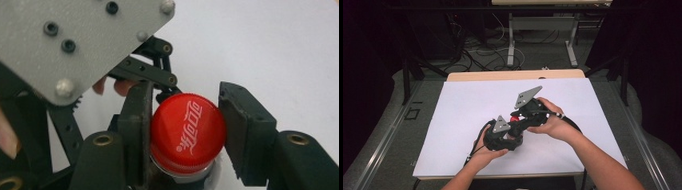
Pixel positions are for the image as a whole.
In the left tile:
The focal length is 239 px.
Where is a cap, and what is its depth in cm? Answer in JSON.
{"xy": [187, 131], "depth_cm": 8.6}
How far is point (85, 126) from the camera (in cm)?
28.5
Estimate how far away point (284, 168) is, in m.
0.062
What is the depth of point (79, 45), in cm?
8.2
